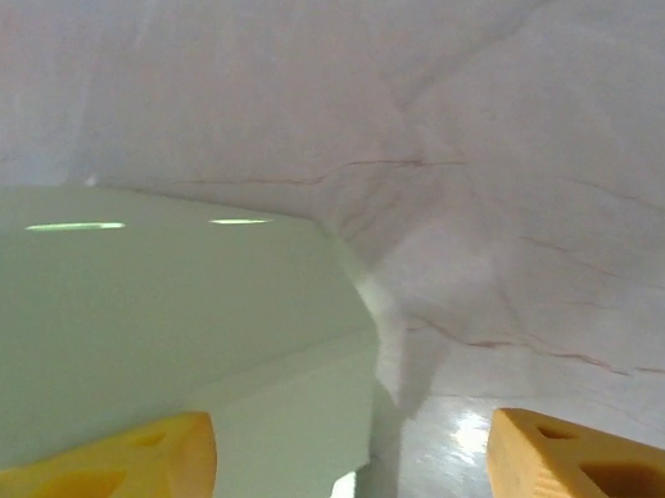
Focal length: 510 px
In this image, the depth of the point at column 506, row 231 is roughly 13.0 centimeters.
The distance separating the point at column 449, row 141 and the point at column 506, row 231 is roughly 2.9 centimeters.
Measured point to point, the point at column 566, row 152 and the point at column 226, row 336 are 9.0 centimeters apart.
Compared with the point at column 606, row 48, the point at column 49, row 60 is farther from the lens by 15.5 centimeters.
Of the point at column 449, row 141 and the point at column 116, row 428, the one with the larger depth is the point at column 449, row 141.
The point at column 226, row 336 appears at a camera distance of 10.7 centimeters.
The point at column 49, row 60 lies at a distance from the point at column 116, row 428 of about 25.2 centimeters.
